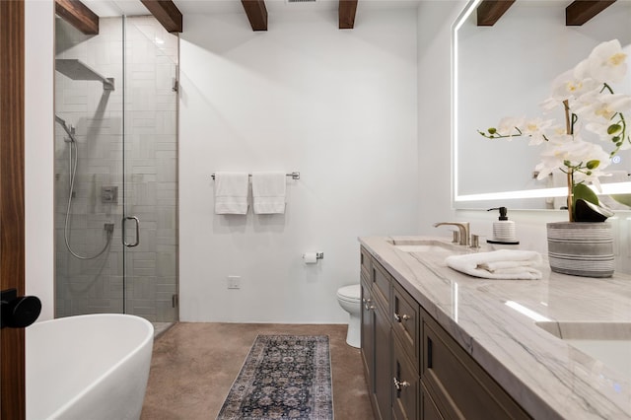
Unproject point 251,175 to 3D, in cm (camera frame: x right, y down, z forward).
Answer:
(-55, -29, 256)

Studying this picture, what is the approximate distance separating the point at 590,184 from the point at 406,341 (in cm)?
79

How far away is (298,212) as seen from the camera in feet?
8.54

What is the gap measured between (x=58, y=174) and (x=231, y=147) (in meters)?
1.24

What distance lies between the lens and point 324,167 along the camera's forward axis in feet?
8.53

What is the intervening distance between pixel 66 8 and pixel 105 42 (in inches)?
12.4

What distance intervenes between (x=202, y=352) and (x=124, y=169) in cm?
142

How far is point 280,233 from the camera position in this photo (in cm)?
261

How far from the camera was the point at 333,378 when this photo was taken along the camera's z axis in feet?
5.87

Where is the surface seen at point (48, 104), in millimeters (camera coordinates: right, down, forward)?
(-1107, -440, 1238)

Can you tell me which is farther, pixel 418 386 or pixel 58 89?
pixel 58 89

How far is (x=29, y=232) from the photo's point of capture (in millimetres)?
1151

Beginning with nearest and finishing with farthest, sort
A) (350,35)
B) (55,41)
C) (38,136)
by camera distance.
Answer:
1. (38,136)
2. (55,41)
3. (350,35)

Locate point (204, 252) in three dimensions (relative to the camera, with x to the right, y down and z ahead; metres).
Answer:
(-0.98, 0.38, 2.63)

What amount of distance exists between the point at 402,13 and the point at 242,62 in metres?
1.44

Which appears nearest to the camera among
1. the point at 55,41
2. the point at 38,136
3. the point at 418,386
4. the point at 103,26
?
the point at 418,386

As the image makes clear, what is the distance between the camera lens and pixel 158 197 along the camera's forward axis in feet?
8.02

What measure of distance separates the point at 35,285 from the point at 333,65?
245 cm

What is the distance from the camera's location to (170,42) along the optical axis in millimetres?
2613

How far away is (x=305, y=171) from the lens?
102 inches

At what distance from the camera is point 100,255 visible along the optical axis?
194 cm

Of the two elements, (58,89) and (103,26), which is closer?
(58,89)
